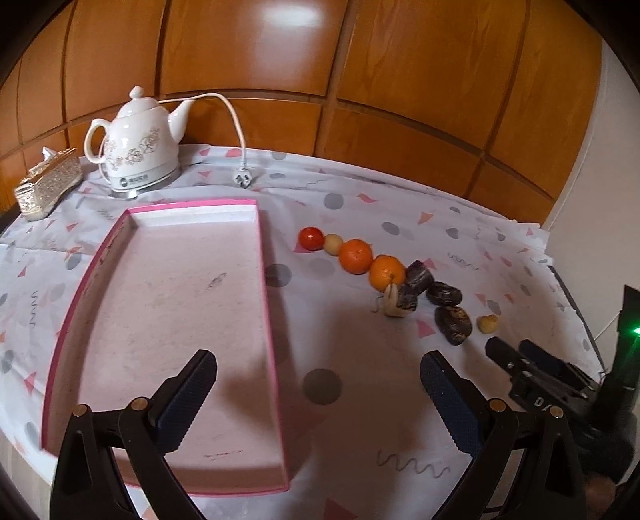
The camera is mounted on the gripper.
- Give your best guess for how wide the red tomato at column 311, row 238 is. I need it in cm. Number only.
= 3
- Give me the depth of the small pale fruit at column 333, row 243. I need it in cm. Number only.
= 29
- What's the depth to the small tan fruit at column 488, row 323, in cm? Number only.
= 25
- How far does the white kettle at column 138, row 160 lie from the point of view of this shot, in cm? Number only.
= 29
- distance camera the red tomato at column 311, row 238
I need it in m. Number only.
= 0.28
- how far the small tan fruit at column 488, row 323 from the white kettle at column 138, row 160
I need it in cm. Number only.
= 56
